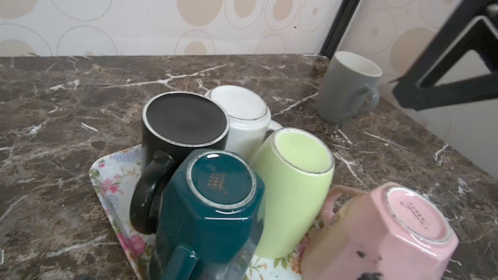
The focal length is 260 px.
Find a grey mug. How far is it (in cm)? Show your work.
Location: (348, 89)
Edge pixels: (321, 82), (379, 97)
Size in the image = sqrt((379 - 321)^2 + (97 - 82)^2) = 60 px
Actual size: about 9.6 cm
Distance from the camera = focal length * actual size / size in the image = 260 * 9.6 / 60 = 41.6 cm
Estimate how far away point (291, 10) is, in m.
0.67
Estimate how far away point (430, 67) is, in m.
0.17
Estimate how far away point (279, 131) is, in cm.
23.8
